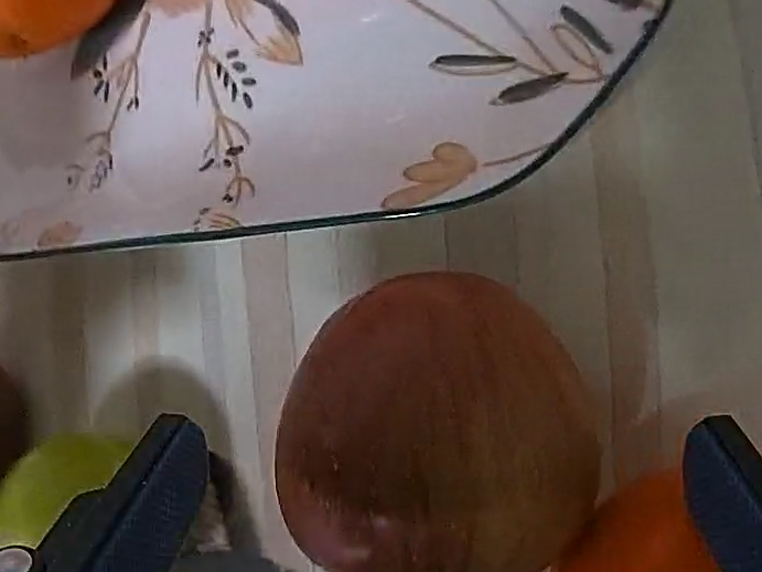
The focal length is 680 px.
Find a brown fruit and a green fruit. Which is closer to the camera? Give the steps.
Brown fruit: at (438, 447), depth ≈ 10.6 cm
Green fruit: at (58, 467), depth ≈ 15.0 cm
Compare the depths: 10.6 < 15.0
Closer to the camera: brown fruit
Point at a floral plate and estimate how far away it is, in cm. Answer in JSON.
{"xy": [407, 74], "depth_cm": 16.8}
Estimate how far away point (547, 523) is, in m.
0.110
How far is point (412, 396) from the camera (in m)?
0.110
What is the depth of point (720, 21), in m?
0.155
